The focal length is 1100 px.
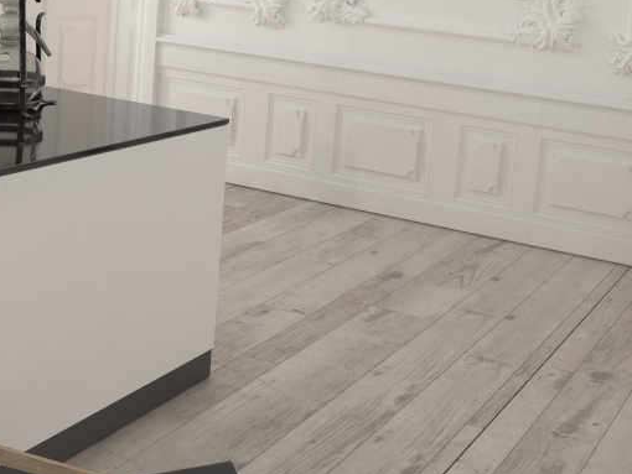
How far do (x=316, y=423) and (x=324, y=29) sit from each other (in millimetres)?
2923

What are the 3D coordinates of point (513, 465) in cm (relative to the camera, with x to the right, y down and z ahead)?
(59, 67, 336)

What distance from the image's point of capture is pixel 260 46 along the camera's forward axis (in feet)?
20.1

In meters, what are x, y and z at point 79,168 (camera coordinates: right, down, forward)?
(-0.63, -0.19, 2.99)

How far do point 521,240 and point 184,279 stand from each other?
8.31 feet

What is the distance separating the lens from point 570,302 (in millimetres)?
4811

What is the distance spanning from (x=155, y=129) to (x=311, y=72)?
9.06ft

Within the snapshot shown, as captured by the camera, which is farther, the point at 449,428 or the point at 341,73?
the point at 341,73

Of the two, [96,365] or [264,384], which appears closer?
[96,365]

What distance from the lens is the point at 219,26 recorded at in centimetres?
624

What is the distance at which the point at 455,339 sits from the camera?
4304mm

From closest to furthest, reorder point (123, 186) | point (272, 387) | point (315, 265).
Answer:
point (123, 186)
point (272, 387)
point (315, 265)

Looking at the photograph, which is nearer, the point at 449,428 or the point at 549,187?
the point at 449,428

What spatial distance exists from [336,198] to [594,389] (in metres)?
2.43

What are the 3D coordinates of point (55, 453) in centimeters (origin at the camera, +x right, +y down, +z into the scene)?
(-71, 58, 318)

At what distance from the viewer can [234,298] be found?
458 cm

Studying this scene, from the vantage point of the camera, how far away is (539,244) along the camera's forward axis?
18.3 ft

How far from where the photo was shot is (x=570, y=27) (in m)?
5.22

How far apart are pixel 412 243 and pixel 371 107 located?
2.73 ft

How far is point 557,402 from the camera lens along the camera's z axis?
3.81 metres

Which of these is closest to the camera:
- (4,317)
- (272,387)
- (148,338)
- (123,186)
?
(4,317)

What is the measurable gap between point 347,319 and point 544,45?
184cm

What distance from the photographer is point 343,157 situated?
19.7 ft
